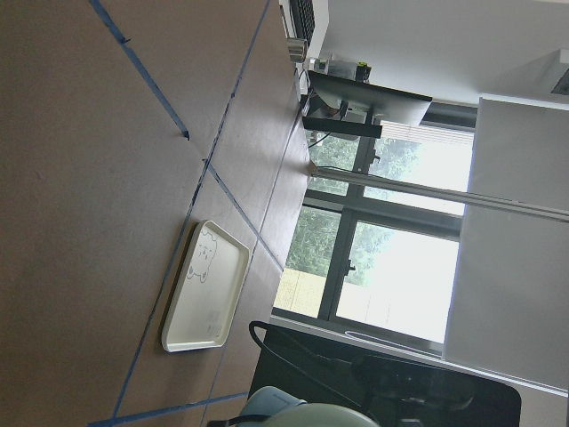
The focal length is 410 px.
please estimate depth for the spot at (x=108, y=153)
I need it in inches. Use a full sentence.
In this image, the depth of the spot at (x=108, y=153) is roughly 17in.
If I drew a straight line from the spot at (x=278, y=223) to the spot at (x=114, y=83), how long would it be, in inches? Use a full sentence.
A string stretched from the spot at (x=278, y=223) to the spot at (x=114, y=83) would measure 33in.
the depth at the spot at (x=278, y=223), in inches? Use a full sentence.
Along the camera's viewing axis, the spot at (x=278, y=223) is 48in out.
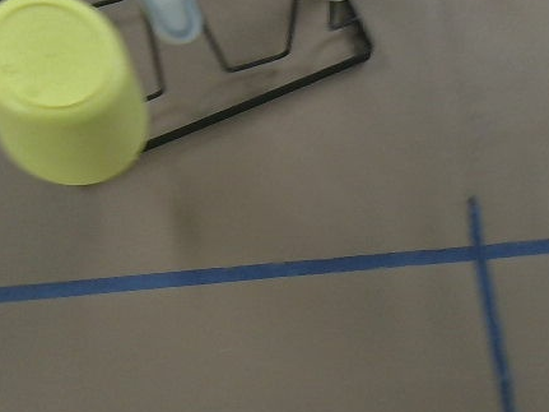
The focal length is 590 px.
please estimate depth for the spot at (x=149, y=80)
I need it in inches. Use a full sentence.
In this image, the depth of the spot at (x=149, y=80) is roughly 16in.
If I drew a straight line from the spot at (x=320, y=23) to the spot at (x=357, y=128), how long would it be, in inches? Use a full sentence.
A string stretched from the spot at (x=320, y=23) to the spot at (x=357, y=128) would measure 3in.
the depth at the spot at (x=254, y=86), in inches? Use a full sentence.
Along the camera's viewing axis, the spot at (x=254, y=86) is 16in out.
